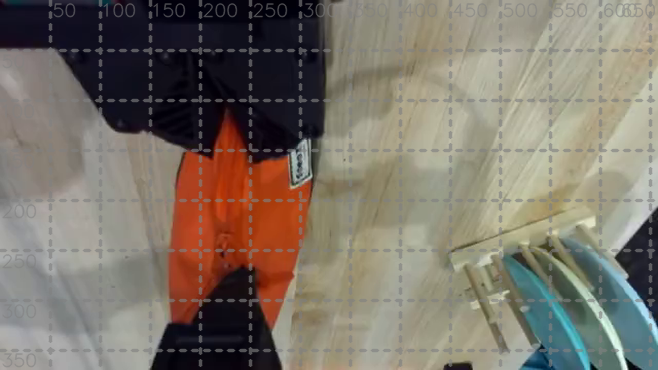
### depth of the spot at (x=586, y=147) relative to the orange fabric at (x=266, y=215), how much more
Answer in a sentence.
From the viewpoint, the spot at (x=586, y=147) is farther than the orange fabric at (x=266, y=215) by approximately 8.5 cm.

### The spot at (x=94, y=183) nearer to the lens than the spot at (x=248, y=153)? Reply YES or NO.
NO

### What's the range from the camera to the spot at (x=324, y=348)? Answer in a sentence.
Seen from the camera, the spot at (x=324, y=348) lies at a depth of 45.6 cm.

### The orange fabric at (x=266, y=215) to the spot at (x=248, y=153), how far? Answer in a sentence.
The spot at (x=248, y=153) lies at a distance from the orange fabric at (x=266, y=215) of about 4.2 cm.

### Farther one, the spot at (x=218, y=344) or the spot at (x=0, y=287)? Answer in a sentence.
Of the spot at (x=218, y=344) and the spot at (x=0, y=287), the more remote from the camera is the spot at (x=0, y=287).

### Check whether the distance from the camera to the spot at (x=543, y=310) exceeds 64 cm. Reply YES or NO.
NO

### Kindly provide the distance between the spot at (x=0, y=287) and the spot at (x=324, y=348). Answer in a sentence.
The segment joining the spot at (x=0, y=287) and the spot at (x=324, y=348) has a length of 34.2 cm.

